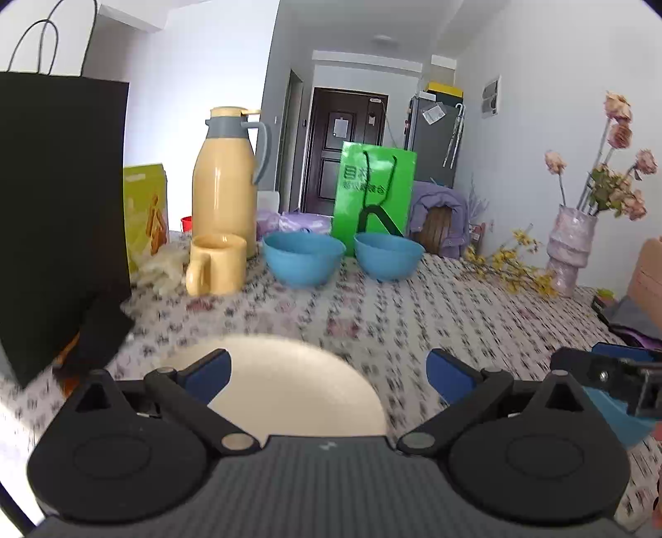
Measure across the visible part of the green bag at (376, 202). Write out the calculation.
Actual size ≈ 17.2 cm
Endpoints: (335, 196), (409, 207)
Size in the image = √((409 − 335)² + (207 − 196)²) = 75 px
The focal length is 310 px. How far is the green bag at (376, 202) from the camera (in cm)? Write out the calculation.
Distance = focal length × actual size / size in the image = 310 × 17.2 / 75 = 71.1 cm
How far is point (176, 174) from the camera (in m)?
2.809
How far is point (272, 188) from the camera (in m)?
3.501
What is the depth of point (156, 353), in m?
0.316
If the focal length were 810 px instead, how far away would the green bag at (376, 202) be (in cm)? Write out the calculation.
Distance = focal length × actual size / size in the image = 810 × 17.2 / 75 = 185.8 cm
